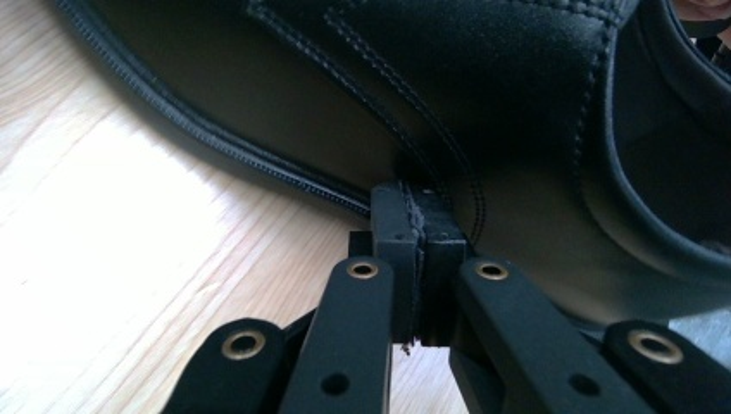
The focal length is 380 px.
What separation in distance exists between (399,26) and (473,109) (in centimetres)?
2.8

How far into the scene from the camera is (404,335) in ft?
0.279

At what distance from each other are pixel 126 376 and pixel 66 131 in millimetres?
74

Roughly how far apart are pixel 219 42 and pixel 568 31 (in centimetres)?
8.6

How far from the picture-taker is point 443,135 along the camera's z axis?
0.088 metres

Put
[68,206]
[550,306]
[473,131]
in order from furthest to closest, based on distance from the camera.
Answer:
[68,206], [473,131], [550,306]

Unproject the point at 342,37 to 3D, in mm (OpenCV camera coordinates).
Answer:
(-6, -42, 92)

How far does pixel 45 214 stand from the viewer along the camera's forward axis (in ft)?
0.342

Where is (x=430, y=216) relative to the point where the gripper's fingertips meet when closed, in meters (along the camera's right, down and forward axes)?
(0.006, 0.000, -0.021)

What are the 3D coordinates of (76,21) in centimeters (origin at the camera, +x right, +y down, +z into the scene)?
(-8.9, -5.7, 11.4)

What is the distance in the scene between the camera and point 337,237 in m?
0.138

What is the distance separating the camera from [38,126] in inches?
4.33

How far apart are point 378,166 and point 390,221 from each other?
24mm

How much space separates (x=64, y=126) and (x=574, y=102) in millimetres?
139

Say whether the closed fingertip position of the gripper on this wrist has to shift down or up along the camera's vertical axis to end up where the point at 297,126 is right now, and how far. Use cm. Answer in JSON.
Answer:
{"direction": "up", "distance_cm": 2.5}

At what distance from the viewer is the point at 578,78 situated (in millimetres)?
72

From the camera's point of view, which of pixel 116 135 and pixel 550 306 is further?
pixel 116 135

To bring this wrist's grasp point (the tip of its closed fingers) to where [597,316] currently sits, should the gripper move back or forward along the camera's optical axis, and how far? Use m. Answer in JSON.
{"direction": "forward", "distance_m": 0.021}

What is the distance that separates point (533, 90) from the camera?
0.075 m

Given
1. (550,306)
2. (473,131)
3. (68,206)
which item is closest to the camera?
(550,306)

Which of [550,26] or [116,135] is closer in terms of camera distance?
[550,26]

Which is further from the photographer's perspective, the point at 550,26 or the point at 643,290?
the point at 643,290

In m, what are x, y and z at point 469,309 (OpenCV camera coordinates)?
(0.020, 0.019, 0.070)

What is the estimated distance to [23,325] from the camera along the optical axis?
0.096 metres

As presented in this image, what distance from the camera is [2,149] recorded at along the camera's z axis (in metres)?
0.105

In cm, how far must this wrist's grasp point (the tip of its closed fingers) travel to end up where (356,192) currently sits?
2.2

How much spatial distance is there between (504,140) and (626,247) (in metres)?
0.052
